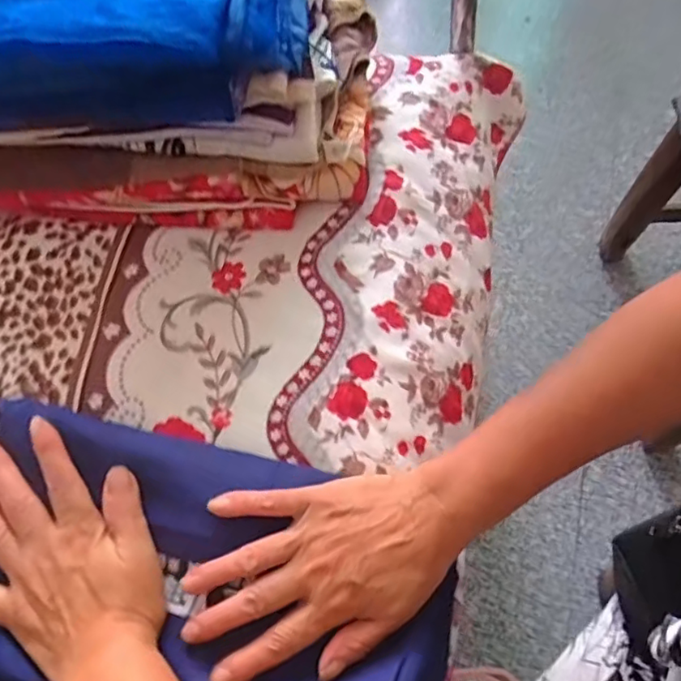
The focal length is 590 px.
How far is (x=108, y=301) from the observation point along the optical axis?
44.3 cm

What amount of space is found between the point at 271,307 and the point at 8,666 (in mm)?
265

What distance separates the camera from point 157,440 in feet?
1.250

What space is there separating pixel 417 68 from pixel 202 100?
0.193 metres

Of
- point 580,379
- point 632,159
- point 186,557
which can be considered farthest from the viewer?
point 632,159

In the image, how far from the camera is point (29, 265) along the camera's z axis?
1.519 feet

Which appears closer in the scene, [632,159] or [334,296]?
[334,296]

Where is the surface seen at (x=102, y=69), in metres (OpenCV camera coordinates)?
(-0.138, -0.158, 0.397)

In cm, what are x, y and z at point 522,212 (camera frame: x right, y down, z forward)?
(31.2, -21.2, 99.9)

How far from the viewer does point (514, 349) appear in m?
0.909

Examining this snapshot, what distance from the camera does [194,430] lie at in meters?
0.398

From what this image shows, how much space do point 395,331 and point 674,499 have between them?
0.625 meters

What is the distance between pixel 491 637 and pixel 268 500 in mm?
578

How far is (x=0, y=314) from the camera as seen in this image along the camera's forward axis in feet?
1.475

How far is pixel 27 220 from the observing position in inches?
18.88

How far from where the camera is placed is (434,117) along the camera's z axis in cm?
47.1

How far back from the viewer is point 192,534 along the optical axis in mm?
341

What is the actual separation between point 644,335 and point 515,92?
28.7cm

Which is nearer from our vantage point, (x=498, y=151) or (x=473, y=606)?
(x=498, y=151)

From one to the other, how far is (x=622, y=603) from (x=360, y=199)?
1.189 ft

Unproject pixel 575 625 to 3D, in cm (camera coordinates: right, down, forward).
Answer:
(32.5, 39.4, 73.3)

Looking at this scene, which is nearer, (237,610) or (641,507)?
(237,610)

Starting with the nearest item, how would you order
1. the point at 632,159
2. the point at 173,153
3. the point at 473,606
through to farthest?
1. the point at 173,153
2. the point at 473,606
3. the point at 632,159
